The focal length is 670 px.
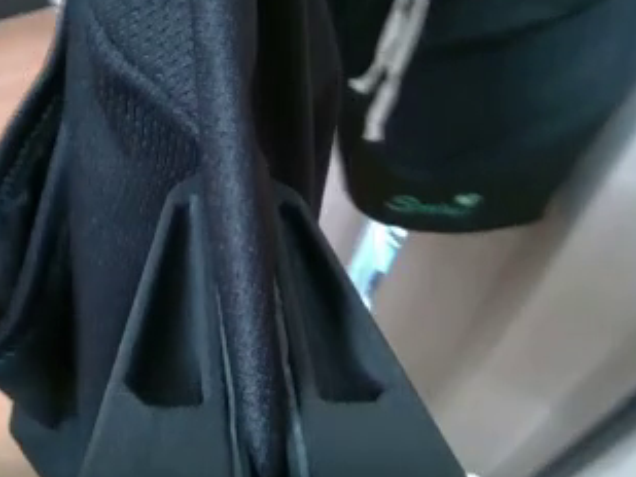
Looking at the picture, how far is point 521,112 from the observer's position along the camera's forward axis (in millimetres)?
628

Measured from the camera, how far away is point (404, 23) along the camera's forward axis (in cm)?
52.0

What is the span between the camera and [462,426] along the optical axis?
1.129 metres

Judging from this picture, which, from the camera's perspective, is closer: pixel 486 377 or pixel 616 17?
pixel 616 17

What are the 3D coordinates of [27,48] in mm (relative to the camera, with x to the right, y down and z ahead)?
(-716, -475, 1532)

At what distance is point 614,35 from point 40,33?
1418 millimetres

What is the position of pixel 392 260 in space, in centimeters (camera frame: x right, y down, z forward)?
(10.5, 3.2, 103.1)

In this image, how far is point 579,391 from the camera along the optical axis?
92.4 cm

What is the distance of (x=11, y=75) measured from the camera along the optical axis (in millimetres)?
1461

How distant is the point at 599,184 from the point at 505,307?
265 mm

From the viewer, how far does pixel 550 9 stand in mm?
581

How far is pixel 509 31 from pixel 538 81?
0.172ft

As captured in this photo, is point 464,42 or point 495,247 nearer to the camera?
point 464,42

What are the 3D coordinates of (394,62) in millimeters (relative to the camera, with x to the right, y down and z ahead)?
(58, -141, 547)

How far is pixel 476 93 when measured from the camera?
622 mm

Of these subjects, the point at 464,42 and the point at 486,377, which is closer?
the point at 464,42

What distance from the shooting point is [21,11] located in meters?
1.611

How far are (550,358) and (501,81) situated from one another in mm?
428

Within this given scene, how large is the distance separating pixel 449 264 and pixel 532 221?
0.224 metres

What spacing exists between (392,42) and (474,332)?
0.567 meters

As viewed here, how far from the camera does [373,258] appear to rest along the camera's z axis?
1.069 metres
